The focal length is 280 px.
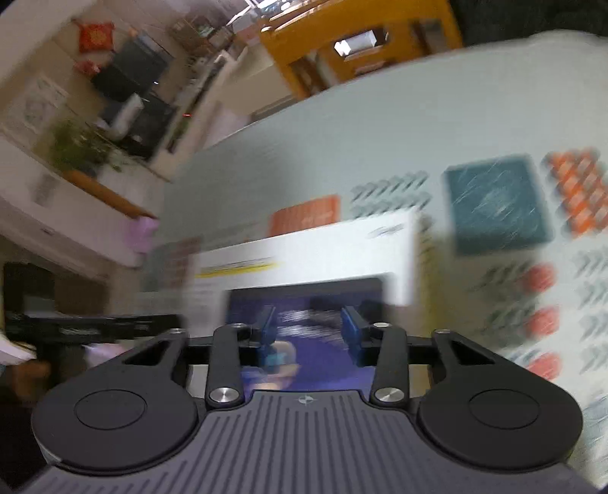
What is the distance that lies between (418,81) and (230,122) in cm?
198.3

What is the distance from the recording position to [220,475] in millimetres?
34

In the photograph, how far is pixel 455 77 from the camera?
249 mm

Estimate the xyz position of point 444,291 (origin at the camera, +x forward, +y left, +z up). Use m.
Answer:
(0.191, -0.101, -0.034)

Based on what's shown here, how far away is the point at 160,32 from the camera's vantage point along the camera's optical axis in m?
2.240

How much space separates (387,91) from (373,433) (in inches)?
13.27

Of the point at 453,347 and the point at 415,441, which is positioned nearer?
the point at 415,441

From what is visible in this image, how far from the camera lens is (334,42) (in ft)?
1.539

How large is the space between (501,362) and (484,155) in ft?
0.694

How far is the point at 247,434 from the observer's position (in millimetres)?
45

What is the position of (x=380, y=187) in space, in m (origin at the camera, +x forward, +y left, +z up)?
(0.251, -0.067, 0.053)

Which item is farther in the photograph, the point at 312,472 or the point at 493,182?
the point at 493,182

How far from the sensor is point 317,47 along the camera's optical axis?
0.478 metres

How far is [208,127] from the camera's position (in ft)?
7.006

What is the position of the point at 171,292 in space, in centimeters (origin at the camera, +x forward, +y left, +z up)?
(34.7, 18.3, -6.3)

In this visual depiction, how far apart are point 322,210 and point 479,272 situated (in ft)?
0.513

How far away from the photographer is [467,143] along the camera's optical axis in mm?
219

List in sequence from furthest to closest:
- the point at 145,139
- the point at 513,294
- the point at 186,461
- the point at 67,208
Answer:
the point at 145,139 > the point at 67,208 > the point at 513,294 > the point at 186,461

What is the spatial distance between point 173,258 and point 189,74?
3020 mm

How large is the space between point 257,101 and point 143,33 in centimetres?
193.3

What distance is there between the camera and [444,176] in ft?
0.730

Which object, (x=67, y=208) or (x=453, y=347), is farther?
(x=67, y=208)

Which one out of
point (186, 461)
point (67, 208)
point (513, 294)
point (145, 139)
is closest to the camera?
point (186, 461)
